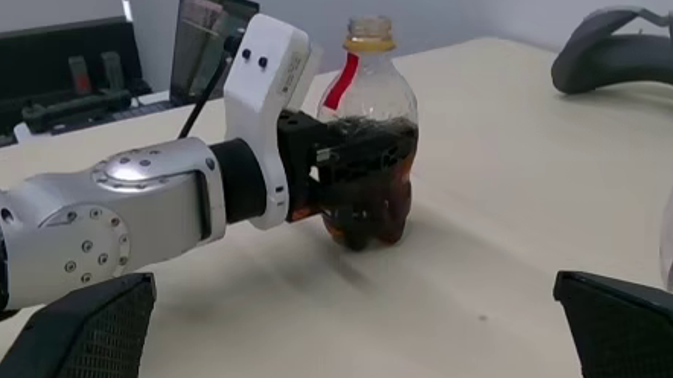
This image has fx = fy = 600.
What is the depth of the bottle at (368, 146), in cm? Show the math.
Real size ~ 14.7 cm
Endpoints: (368, 17), (368, 244)
Size in pixels = 244 - 17 = 227 px
Distance = focal length * real size / size in pixels = 600 * 14.7 / 227 = 38.9 cm
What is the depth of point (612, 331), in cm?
8.5
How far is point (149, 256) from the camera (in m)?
0.313
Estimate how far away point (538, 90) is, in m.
0.649
